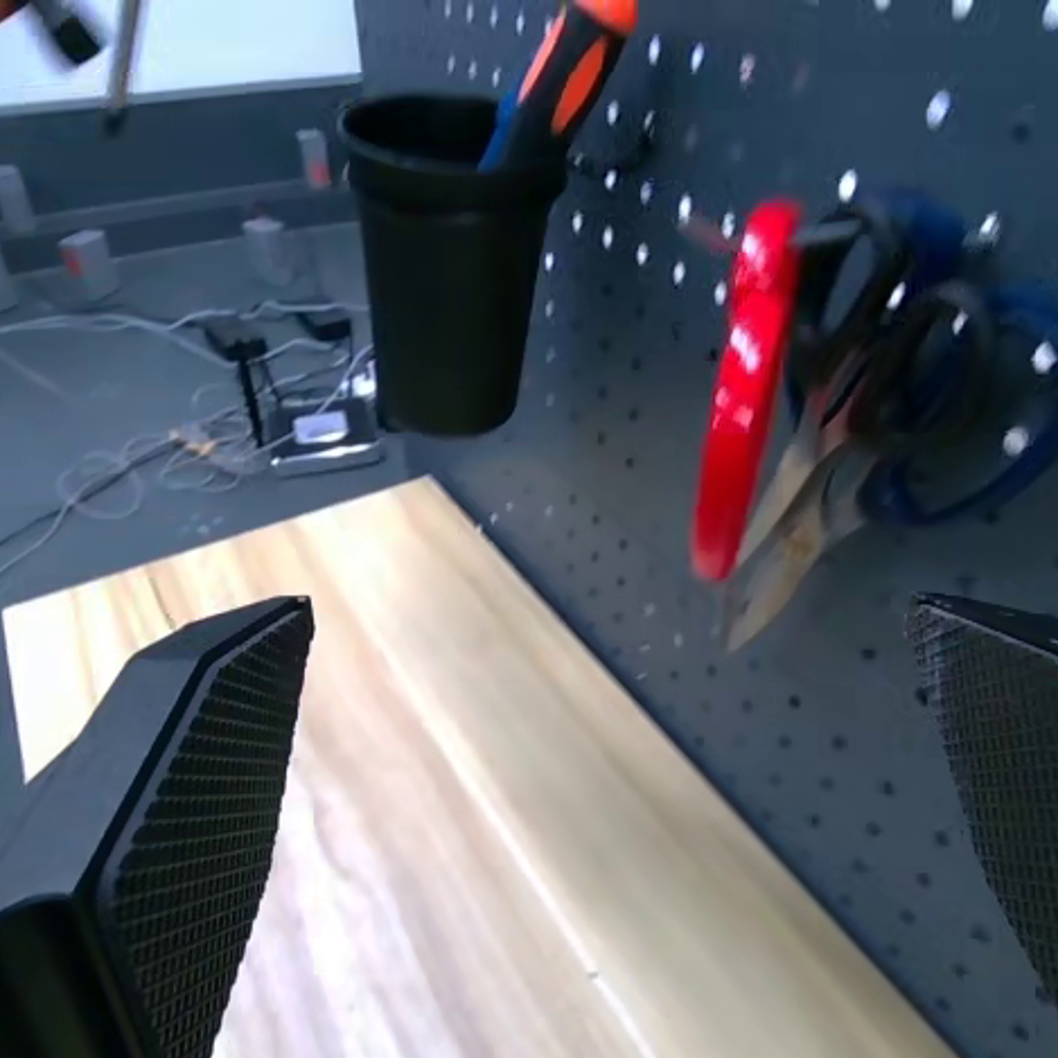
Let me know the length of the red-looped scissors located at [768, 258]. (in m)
0.086 m
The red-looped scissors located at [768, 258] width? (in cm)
1.2 cm
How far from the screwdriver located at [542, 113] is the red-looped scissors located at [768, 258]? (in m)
0.133 m
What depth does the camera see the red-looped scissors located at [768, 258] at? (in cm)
18.8 cm
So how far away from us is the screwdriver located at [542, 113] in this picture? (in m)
0.285 m
